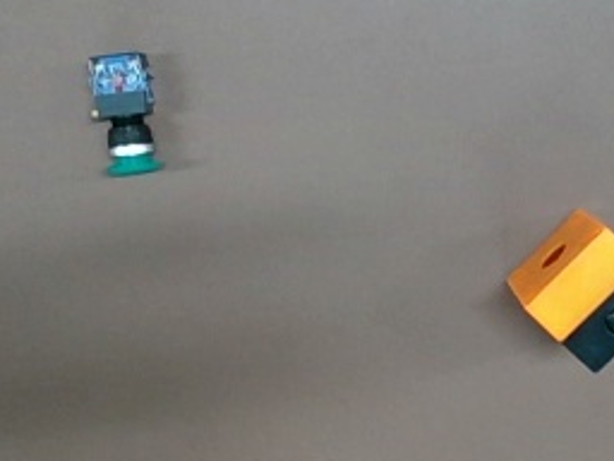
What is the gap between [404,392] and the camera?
2.196 ft

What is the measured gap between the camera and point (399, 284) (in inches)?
25.72

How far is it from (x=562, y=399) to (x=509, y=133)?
199 millimetres

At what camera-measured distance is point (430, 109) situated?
62.9 cm

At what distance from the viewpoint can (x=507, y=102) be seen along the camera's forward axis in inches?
24.63

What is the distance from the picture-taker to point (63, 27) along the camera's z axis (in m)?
0.628

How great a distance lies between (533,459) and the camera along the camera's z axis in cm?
67.6

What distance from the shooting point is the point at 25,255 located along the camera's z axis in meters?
0.659

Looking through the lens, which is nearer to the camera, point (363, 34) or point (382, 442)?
point (363, 34)

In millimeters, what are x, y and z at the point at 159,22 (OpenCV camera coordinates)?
(-98, -138, 625)

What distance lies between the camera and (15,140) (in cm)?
64.4

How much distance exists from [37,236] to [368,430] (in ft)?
0.899

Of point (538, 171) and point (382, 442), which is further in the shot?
point (382, 442)

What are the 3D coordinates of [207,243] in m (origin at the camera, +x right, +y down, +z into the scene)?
(-0.069, 0.009, 0.653)

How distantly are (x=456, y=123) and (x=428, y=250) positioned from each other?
0.296ft

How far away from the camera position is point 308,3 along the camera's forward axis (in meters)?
0.619

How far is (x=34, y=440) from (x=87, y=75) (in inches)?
10.58

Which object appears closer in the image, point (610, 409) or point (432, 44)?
point (432, 44)

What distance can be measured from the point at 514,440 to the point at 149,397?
0.880 ft

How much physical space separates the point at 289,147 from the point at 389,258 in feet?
0.341

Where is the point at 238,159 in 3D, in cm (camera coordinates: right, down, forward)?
(-4.6, -4.8, 64.1)
